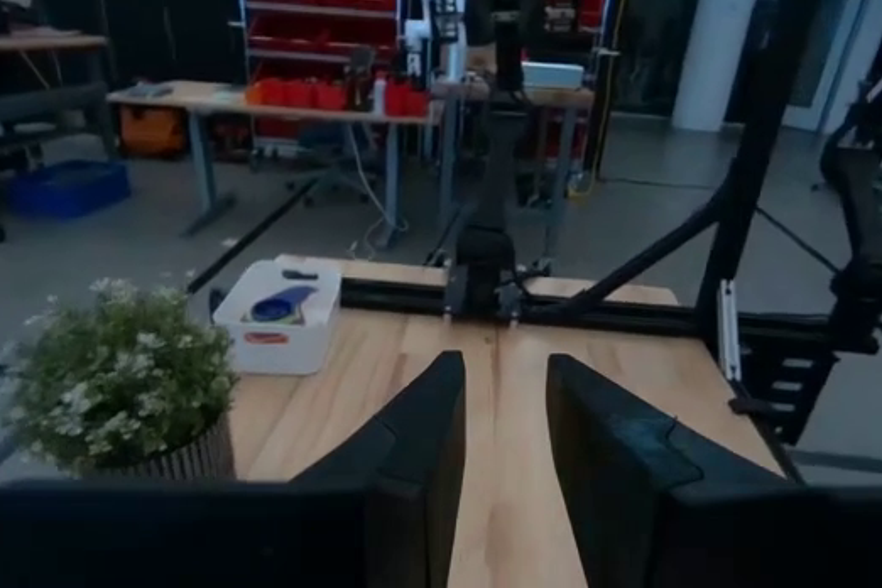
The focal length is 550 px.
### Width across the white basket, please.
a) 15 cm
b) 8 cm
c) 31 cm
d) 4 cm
a

